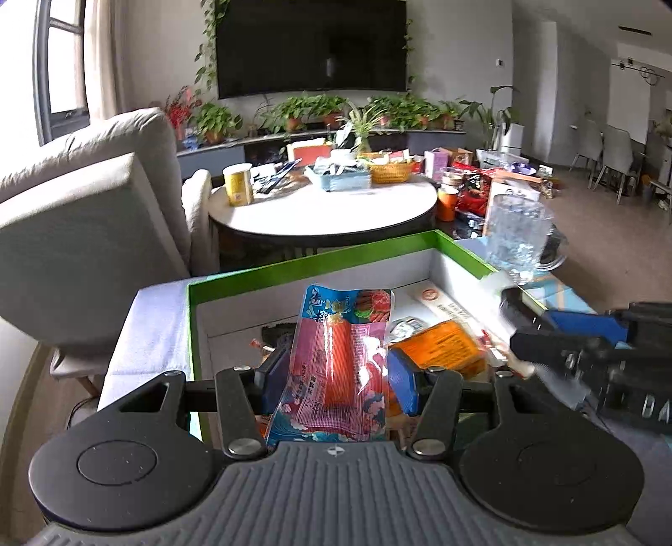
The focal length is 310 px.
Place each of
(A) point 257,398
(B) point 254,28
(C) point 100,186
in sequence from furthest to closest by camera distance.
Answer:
1. (B) point 254,28
2. (C) point 100,186
3. (A) point 257,398

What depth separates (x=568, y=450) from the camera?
4.8 cm

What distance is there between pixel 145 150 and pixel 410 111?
8.157 feet

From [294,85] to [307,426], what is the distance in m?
2.611

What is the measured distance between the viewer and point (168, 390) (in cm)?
7.8

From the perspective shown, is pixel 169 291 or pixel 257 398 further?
pixel 169 291

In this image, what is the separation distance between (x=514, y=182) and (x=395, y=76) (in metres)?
2.177

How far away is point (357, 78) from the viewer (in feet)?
7.348

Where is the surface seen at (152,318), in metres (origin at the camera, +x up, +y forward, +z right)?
(-0.045, 0.341, -0.225)

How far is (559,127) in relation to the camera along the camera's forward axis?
2961 millimetres

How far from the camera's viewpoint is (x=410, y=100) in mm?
2409

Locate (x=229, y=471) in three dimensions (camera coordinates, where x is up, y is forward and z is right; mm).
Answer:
(-37, 51, -20)

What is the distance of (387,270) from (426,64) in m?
2.896

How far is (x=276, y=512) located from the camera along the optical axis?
0.042 m

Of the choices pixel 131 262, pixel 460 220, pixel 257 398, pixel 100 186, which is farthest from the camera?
pixel 460 220

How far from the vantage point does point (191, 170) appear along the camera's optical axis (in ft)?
6.860

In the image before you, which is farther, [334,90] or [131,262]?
[334,90]

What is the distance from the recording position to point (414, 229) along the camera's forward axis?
2.727 feet

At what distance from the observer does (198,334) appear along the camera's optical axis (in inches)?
10.15

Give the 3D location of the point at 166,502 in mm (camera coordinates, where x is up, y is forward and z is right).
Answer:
(-39, 39, -29)

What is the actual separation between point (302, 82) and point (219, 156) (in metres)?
0.894

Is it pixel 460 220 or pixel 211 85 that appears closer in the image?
pixel 460 220

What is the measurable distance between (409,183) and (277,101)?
173.5 centimetres
